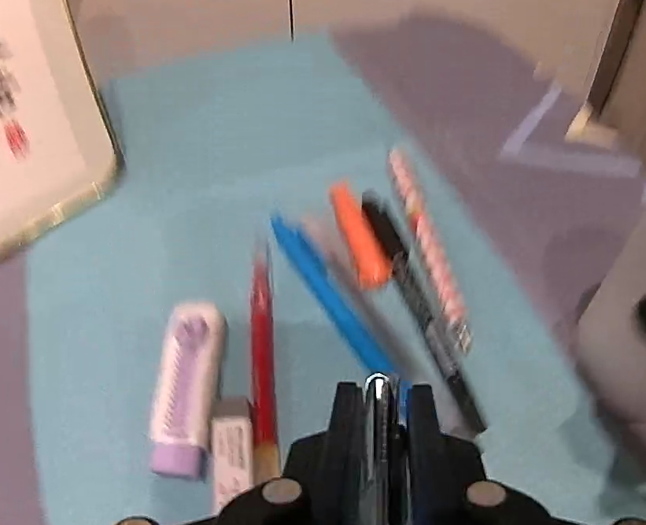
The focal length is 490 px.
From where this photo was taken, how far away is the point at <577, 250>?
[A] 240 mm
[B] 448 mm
A
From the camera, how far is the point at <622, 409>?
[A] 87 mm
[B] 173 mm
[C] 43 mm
B
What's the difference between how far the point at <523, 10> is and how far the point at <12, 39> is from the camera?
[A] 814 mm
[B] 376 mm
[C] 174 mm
B
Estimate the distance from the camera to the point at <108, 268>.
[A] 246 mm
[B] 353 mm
A
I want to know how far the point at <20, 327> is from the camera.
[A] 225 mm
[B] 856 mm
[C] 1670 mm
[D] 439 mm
A
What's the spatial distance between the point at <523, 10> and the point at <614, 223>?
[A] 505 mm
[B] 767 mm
A
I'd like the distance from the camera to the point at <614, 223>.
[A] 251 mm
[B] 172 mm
A
